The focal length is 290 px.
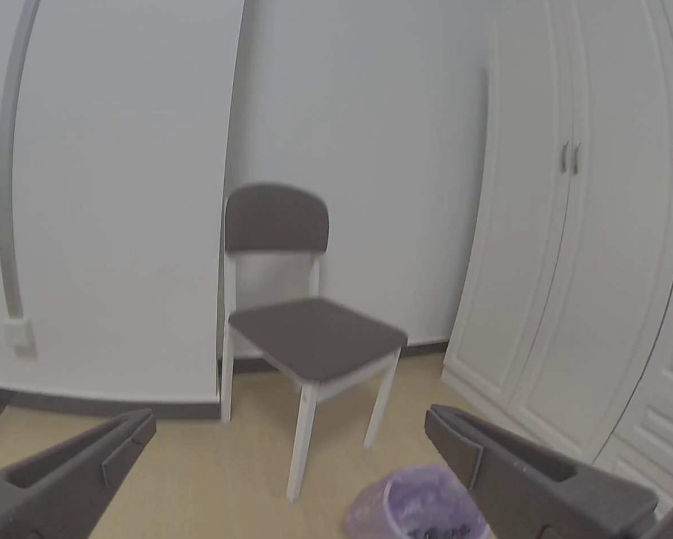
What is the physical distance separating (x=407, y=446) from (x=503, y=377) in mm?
480

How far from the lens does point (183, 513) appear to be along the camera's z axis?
0.528 m

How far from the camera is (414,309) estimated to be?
149.0 cm

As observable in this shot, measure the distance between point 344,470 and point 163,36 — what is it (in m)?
1.342

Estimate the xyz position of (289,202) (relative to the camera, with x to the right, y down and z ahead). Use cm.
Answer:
(-13.8, -20.0, 85.9)

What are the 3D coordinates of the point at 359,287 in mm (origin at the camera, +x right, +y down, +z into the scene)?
(103, 81, 1320)

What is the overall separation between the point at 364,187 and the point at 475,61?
3.163ft

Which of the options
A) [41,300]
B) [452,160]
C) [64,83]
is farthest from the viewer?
[452,160]

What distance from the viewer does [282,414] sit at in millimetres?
993

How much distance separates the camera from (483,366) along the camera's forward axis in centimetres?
118.3

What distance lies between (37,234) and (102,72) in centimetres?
47.7

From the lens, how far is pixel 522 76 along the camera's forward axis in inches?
37.39

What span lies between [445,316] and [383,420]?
75.4 cm

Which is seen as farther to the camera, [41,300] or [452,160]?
[452,160]

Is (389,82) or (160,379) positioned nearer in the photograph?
(160,379)

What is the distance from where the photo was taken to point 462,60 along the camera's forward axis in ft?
4.110

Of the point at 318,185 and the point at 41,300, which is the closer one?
the point at 41,300

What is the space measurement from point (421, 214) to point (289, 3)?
105.7cm

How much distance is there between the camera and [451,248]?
4.876 feet

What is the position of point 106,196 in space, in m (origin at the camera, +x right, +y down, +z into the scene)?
(-0.590, -0.195, 0.605)

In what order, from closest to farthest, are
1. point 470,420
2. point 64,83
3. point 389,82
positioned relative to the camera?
point 470,420 < point 64,83 < point 389,82

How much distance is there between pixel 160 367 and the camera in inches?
30.16

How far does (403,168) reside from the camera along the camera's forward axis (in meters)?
1.260
